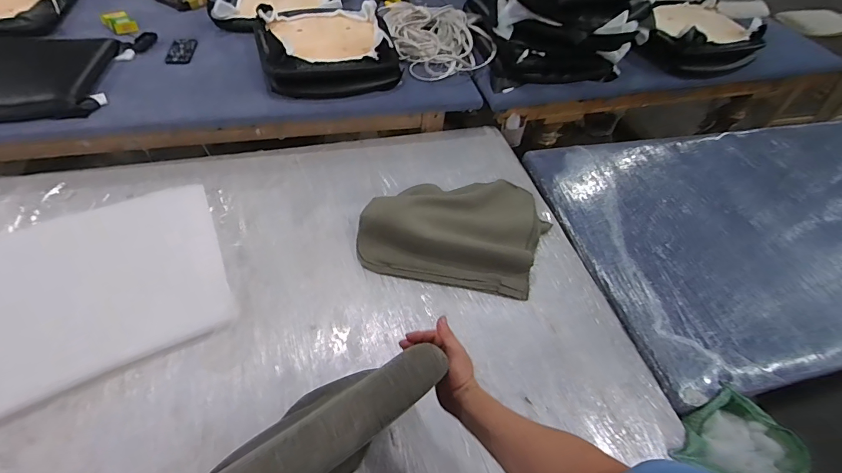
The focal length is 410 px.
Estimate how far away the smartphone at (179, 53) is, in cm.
147.5
